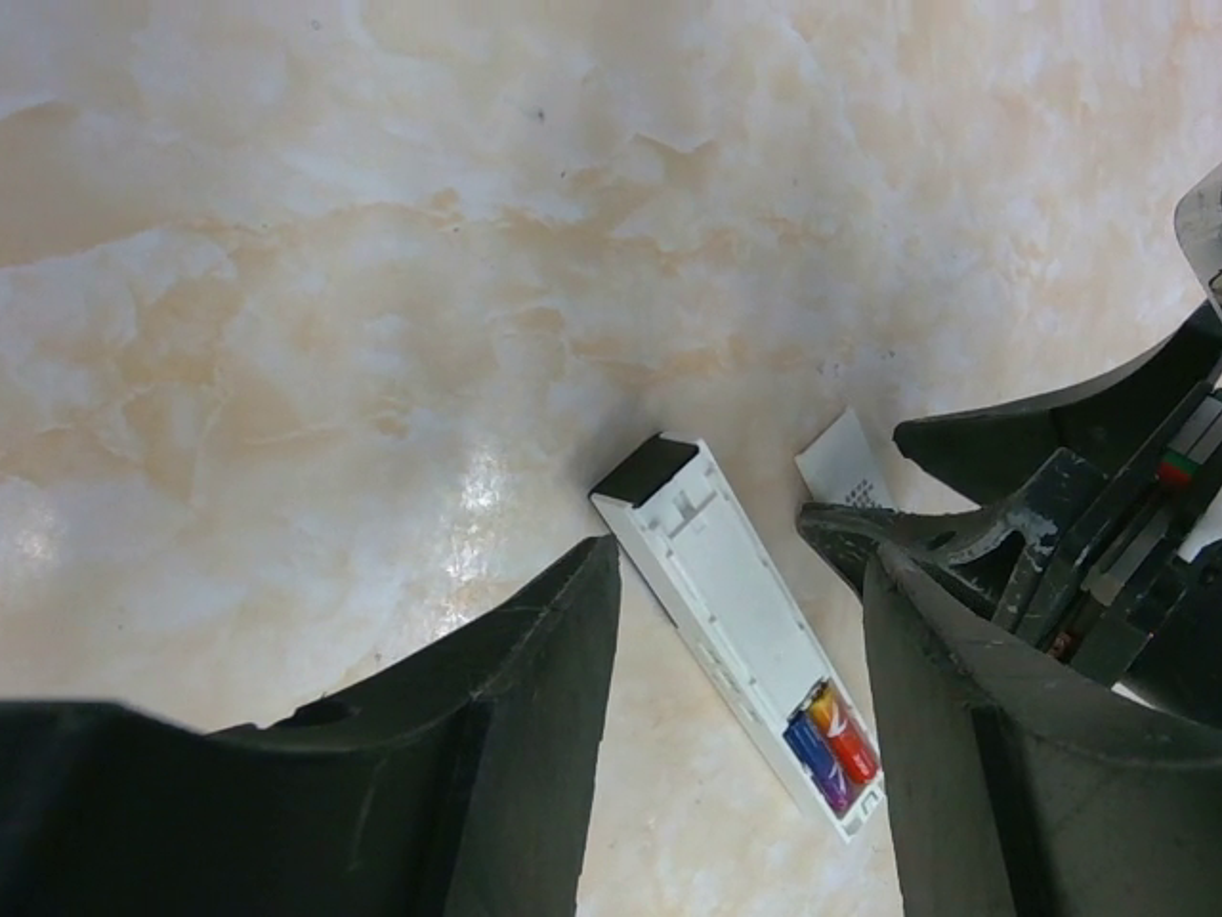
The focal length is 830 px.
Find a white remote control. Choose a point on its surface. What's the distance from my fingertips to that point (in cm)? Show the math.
Where the fingertips would meet: pixel (735, 566), depth: about 14.9 cm
White remote control: pixel (722, 595), depth: about 22.6 cm
Forward = object depth - fingertip depth = 22.6 - 14.9 = 7.7 cm
Right of the fingertips: about -0.3 cm
Down from the fingertips: about 1.8 cm
Straight-line distance = sqrt(forward^2 + right^2 + down^2) = sqrt(7.7^2 + (-0.3)^2 + 1.8^2) = 7.9 cm
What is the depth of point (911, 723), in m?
0.105
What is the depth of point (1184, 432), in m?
0.171
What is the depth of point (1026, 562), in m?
0.176
